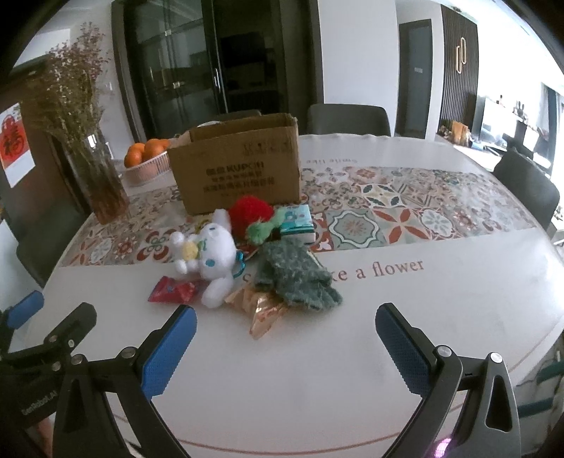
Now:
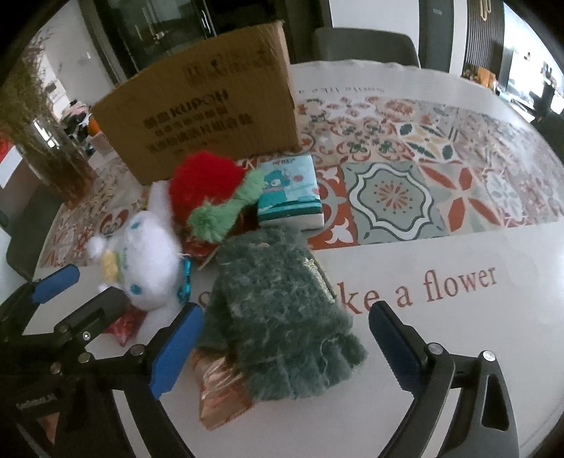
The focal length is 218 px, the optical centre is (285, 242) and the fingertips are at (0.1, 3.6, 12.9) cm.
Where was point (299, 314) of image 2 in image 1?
[307, 269]
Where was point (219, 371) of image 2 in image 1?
[266, 298]
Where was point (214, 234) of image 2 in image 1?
[259, 239]
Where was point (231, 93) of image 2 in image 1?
[265, 164]
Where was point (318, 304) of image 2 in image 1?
[316, 267]
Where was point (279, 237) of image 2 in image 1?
[293, 242]
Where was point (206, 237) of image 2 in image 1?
[255, 239]
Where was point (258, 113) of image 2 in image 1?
[279, 178]
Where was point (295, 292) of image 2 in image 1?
[304, 262]
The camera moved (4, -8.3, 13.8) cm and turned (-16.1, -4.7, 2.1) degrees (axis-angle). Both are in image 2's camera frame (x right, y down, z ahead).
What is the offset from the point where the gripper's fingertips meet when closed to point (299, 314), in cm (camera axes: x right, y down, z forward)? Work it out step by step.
Same point in image 1: (307, 269)
Lens distortion: small
Corrected for the turn = (307, 269) rotated by (16.1, 4.7, -2.1) degrees = (325, 206)
Parallax in y = 206 − 314 = -108 px
Pixels from centre = 206 − 242 = -36 px
Depth = (focal length × move down − pixels from centre × move ahead) ÷ parallax = (218 × (-8.3) − (-36) × 13.8) ÷ (-108) = (-1809.4 − (-496.8)) ÷ (-108) = -1312.6 ÷ (-108) = 12.2 cm
Right of the camera ≈ 0.8 cm
Down from the camera ≈ 4.2 cm
Offset = (right, down, depth) − fingertips = (0.8, 4.2, 12.2) − (0.1, 3.6, 12.9) = (0.7, 0.6, -0.7) cm
Between the fingers? yes
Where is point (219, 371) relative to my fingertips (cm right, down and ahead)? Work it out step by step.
Same point in image 1: (266, 298)
Lens distortion: too large to triangulate
Depth ≈ 11.0 cm
Right of the camera ≈ -4.0 cm
Down from the camera ≈ 7.8 cm
Offset = (right, down, depth) − fingertips = (-4.0, 7.8, 11.0) − (0.1, 3.6, 12.9) = (-4.1, 4.2, -1.9) cm
Between the fingers? no
